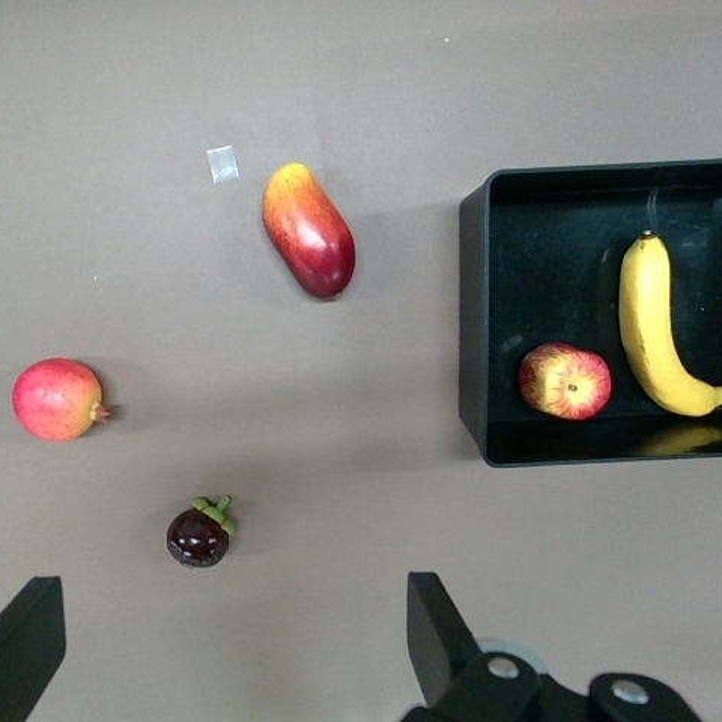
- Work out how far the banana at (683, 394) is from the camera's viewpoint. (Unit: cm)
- Approximately 54.3 cm
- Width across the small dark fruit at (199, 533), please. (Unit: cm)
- Approximately 6.4 cm
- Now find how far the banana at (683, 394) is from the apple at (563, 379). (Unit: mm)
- Approximately 132 mm
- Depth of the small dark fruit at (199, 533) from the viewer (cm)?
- Approximately 55.7 cm
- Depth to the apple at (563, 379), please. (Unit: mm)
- Approximately 514 mm
